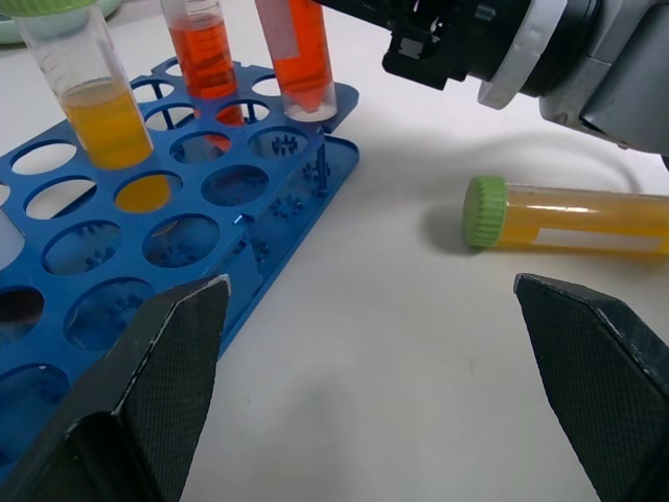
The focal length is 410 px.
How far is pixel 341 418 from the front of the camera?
5.88 inches

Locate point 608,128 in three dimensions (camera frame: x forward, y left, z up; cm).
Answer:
(15.1, -10.1, 4.6)

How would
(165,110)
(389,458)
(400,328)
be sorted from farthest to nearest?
(165,110), (400,328), (389,458)

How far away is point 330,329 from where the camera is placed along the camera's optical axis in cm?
17.5

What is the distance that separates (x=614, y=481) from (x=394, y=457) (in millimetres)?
84

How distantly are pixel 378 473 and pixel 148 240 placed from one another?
116 mm

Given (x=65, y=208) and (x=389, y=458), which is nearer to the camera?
(x=389, y=458)

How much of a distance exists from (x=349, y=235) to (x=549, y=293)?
0.133 m

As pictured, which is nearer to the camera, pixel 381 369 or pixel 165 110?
pixel 381 369

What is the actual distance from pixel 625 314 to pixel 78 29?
18.2 centimetres

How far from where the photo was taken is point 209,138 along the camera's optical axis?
20.4cm

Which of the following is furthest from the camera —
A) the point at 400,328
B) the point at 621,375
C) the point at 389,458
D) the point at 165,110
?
the point at 165,110

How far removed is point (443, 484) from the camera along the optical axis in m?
0.133

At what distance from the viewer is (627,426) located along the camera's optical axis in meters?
0.063

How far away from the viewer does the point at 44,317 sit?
127 mm

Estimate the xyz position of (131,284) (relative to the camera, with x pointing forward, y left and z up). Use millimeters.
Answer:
(165, 81, -13)

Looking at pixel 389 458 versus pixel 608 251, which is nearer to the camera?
pixel 389 458

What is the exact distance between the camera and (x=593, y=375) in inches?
2.81

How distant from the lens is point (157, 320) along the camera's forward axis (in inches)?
2.74

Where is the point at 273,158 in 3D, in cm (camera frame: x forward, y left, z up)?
(18.5, 2.7, 4.2)

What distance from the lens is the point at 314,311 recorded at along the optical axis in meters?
0.182

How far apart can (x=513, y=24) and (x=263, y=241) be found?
0.448 feet

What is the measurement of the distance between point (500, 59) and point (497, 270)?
0.092m
